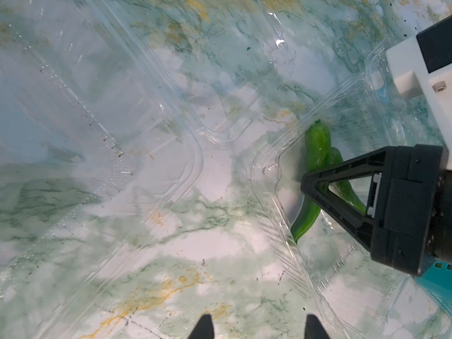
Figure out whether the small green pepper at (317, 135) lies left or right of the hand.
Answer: right
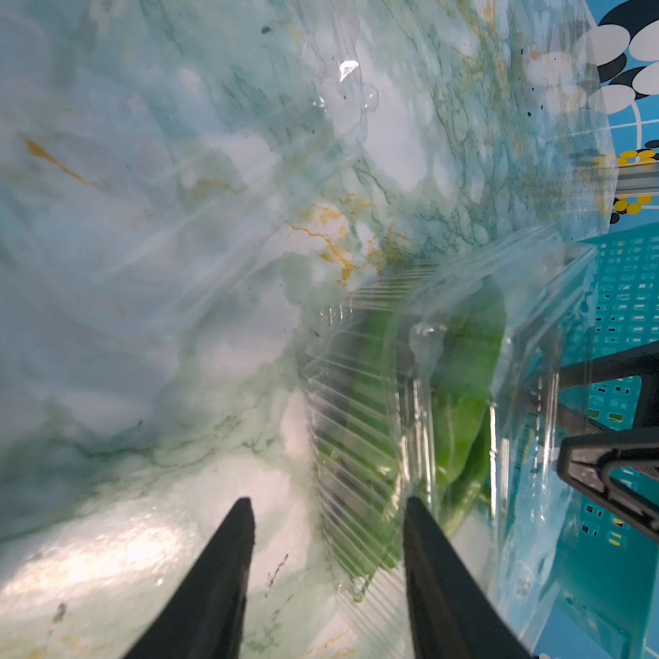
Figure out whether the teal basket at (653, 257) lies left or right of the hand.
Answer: right
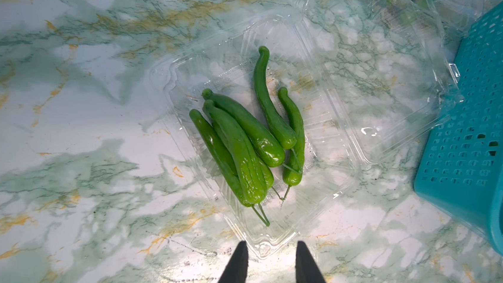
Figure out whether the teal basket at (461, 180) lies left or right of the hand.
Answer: right
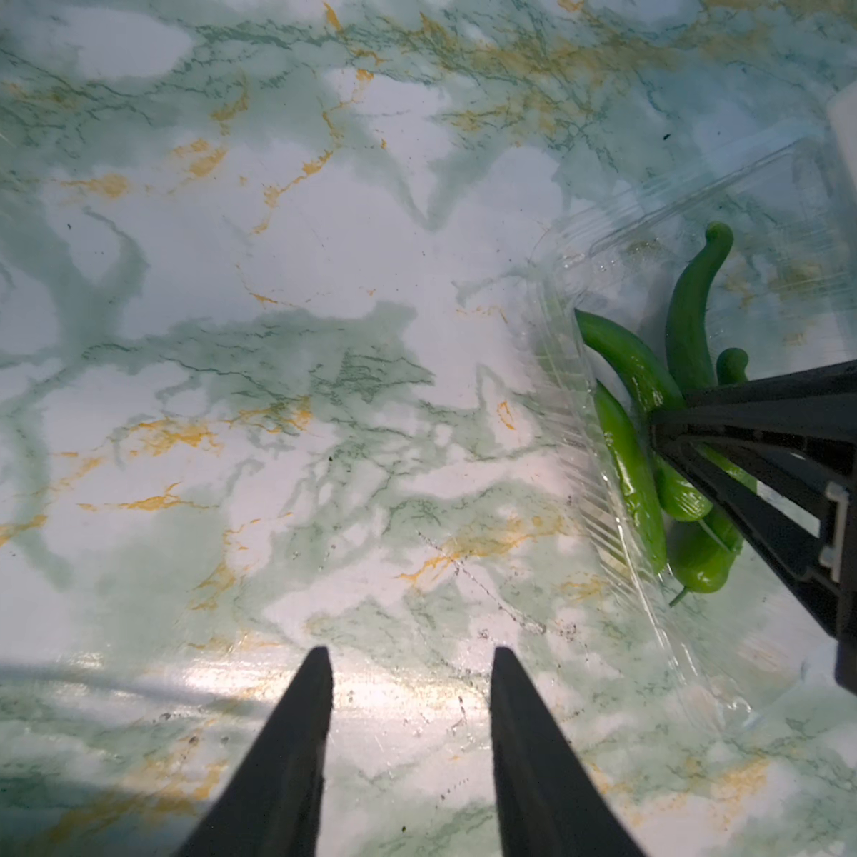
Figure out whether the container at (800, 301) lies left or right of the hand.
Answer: right
